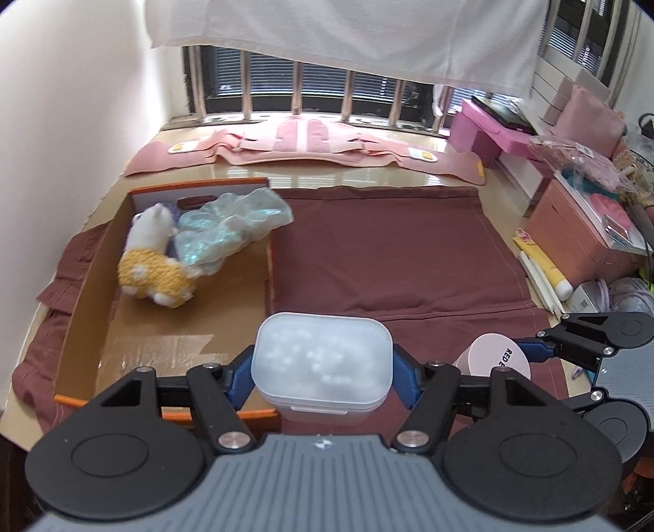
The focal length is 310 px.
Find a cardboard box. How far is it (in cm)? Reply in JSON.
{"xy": [221, 320], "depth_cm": 34.5}
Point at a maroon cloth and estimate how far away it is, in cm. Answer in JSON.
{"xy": [416, 259], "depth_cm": 43.6}
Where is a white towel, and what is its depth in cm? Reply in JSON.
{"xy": [482, 45], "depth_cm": 50.1}
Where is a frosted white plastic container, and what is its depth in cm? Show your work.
Pixel: (321, 368)
Opposite edges: (252, 363), (392, 374)
Size in the image = √((392 − 252)² + (374 − 363)²) = 140 px
True size ≈ 6.0 cm
Depth = focal length × true size ÷ size in the image = 310 × 6.0 ÷ 140 = 13.3 cm
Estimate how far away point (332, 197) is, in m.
0.514
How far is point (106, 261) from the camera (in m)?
0.326
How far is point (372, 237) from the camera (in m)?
0.459
